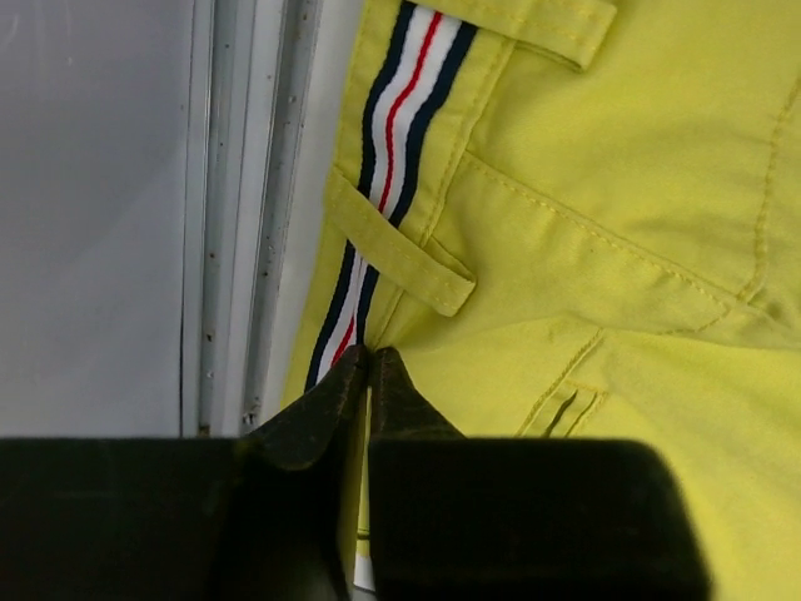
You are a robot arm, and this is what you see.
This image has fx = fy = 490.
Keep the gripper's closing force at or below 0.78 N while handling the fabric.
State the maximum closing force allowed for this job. 0.78 N
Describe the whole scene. A yellow-green garment with belt loops and stitched seams lies across the right side of the view, with a navy, white and red striped ribbon along its waistband. To the left is a pale grey surface with a ridged, slightly dirty edge. Two dark gripper jaws reach in from the bottom.
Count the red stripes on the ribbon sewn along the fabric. One
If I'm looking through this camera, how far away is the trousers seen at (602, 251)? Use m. 0.130 meters
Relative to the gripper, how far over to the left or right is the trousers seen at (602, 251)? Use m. Right 0.062 meters
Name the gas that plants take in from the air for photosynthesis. Carbon dioxide
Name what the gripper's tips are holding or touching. The garment's striped waistband
